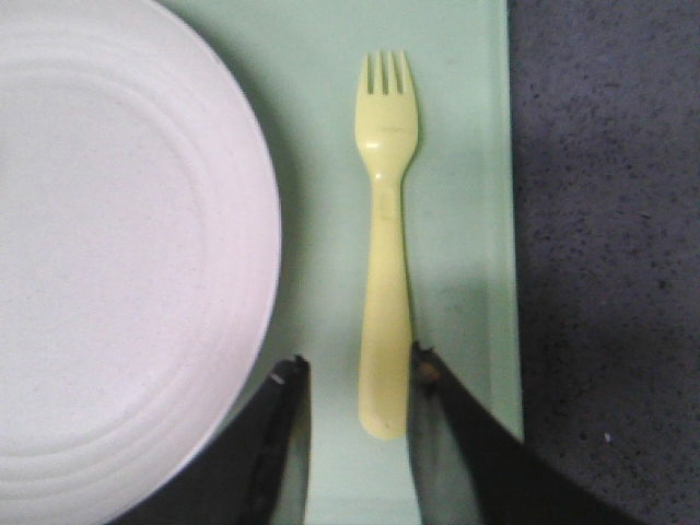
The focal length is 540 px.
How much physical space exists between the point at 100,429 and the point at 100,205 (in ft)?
0.300

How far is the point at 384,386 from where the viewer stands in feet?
0.679

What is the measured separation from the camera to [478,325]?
213 millimetres

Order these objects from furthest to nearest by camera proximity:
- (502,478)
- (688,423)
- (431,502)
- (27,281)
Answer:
1. (27,281)
2. (688,423)
3. (431,502)
4. (502,478)

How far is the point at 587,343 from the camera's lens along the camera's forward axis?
0.691 ft

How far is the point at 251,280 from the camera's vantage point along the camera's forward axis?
21.0cm

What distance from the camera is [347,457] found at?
0.209 m

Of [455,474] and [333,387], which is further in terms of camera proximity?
[333,387]

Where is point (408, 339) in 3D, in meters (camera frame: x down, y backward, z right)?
(0.035, -0.210, 0.024)

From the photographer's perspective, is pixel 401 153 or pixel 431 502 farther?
pixel 401 153

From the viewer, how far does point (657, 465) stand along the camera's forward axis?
0.202 m

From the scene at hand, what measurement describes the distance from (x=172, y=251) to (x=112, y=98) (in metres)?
0.072

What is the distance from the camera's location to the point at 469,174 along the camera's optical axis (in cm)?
22.2

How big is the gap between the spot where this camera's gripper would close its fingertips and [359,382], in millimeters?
99

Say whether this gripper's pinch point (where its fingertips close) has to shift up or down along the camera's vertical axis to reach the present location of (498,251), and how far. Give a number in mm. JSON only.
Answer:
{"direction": "up", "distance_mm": 31}

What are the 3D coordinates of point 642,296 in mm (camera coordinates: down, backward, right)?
(18, -211, 115)

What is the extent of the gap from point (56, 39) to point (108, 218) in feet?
0.265

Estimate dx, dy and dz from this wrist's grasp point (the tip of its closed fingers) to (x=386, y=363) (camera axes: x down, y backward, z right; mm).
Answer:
(12, -91, 12)

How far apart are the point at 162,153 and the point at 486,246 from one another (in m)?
0.140

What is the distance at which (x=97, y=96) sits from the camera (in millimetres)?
234

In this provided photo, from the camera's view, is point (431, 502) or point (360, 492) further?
point (360, 492)

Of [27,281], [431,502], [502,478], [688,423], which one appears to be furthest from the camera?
[27,281]

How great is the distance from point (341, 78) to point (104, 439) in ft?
0.581

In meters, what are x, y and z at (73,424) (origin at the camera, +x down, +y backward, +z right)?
(0.070, -0.217, -0.109)

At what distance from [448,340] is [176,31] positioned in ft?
0.528

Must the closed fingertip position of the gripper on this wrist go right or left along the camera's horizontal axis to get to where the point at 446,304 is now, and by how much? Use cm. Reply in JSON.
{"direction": "right", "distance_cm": 3.7}

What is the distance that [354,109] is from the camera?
23.0 cm
